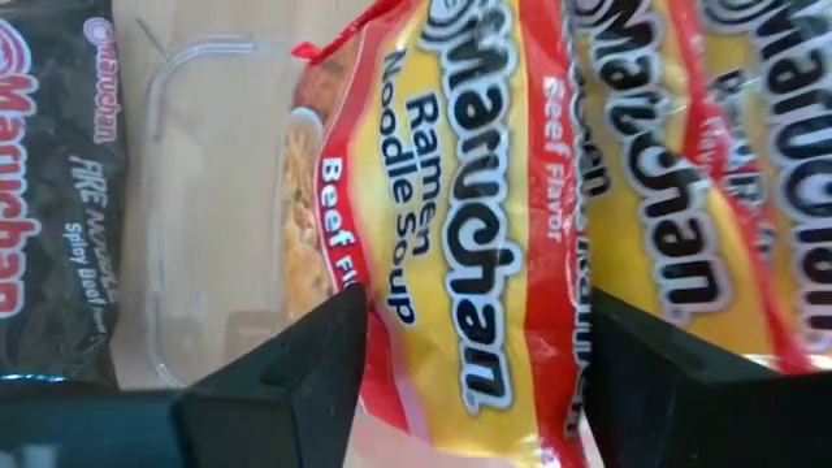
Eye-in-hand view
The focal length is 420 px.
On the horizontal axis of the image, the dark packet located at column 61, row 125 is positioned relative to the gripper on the left.
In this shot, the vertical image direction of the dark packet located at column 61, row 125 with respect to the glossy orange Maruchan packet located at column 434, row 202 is up.
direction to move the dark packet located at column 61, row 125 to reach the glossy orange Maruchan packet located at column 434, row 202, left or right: right
